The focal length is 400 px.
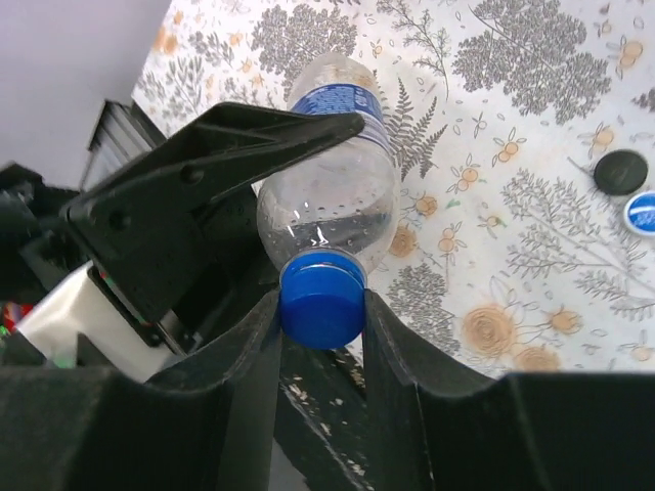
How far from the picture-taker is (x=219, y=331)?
0.619ft

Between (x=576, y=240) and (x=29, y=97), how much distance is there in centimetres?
72.2

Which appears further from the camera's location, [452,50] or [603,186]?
[452,50]

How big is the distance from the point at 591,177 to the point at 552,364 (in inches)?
5.45

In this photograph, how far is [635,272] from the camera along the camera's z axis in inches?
10.55

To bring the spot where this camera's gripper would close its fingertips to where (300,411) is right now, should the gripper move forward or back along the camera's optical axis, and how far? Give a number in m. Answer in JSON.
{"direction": "back", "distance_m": 0.086}

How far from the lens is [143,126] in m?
0.614

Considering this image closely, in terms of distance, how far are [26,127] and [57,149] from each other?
0.057 m

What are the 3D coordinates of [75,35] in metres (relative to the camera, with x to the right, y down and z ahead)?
(-0.365, -0.310, 0.574)

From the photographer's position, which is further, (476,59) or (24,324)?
(476,59)

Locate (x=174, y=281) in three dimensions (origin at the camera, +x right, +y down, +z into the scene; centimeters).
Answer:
(-7.0, 1.5, 18.3)

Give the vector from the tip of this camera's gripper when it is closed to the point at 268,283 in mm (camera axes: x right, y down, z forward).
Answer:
(-29, -2, 56)

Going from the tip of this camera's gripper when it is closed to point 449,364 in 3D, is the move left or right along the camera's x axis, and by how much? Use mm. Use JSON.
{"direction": "right", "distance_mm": 25}

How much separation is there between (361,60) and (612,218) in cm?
26.1

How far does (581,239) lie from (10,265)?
1.140 ft

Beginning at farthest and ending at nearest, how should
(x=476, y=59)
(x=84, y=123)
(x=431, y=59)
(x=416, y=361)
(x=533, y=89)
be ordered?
(x=84, y=123)
(x=431, y=59)
(x=476, y=59)
(x=533, y=89)
(x=416, y=361)

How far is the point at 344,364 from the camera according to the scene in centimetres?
8.2

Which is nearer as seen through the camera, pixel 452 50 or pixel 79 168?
pixel 452 50

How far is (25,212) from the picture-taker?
0.198 m

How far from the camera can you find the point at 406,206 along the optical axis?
1.189ft

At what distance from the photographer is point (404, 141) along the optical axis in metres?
0.365

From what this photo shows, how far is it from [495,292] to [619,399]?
0.304 meters

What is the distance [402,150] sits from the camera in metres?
0.366

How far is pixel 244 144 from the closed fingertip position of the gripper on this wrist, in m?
0.084

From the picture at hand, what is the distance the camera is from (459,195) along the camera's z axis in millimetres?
337

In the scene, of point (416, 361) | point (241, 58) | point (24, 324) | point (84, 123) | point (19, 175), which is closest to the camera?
point (416, 361)

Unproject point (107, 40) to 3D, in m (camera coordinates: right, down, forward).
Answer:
(-0.334, -0.319, 0.604)
